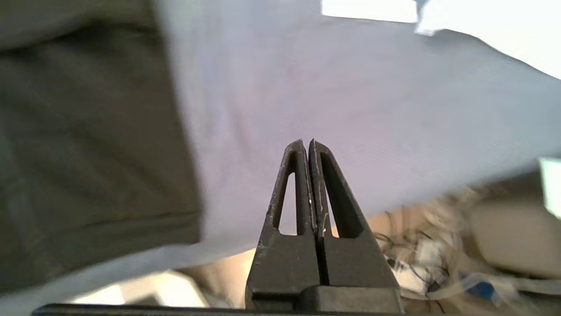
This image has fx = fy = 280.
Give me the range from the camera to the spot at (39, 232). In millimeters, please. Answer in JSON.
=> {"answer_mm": 393}
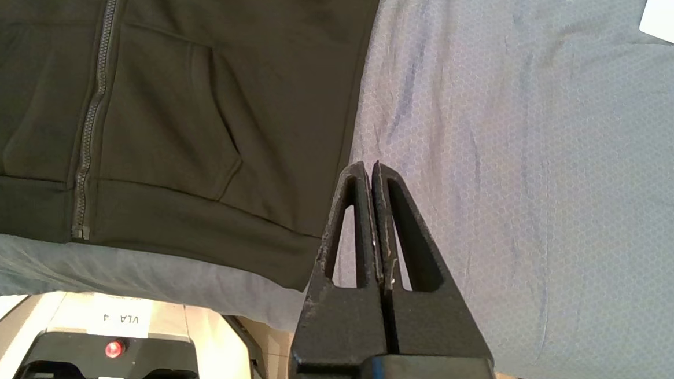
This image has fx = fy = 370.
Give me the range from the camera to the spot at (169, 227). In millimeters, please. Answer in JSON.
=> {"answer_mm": 326}
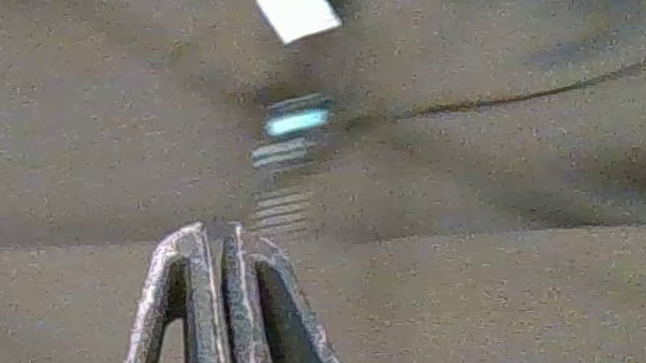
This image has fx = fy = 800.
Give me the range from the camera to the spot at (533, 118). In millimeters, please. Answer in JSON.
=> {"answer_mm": 293}
